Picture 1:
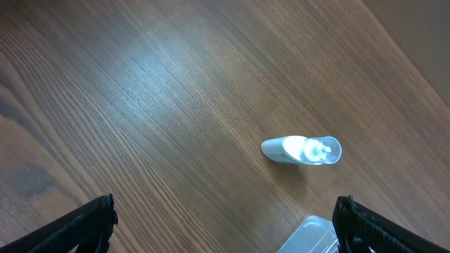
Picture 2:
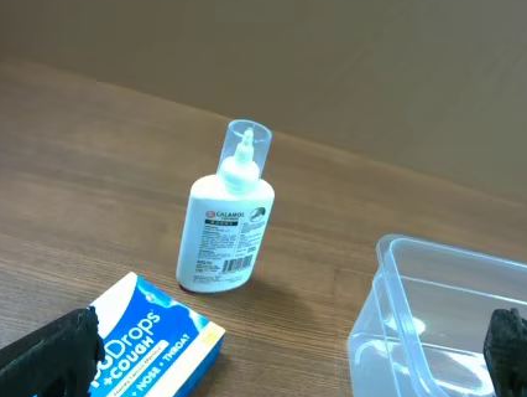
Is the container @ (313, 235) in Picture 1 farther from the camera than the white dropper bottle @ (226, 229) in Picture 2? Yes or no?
Yes.
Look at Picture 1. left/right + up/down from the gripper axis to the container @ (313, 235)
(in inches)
Right: 5.7in / down: 10.0in.
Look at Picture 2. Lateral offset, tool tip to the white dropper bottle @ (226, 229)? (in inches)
Left: 1.9in.
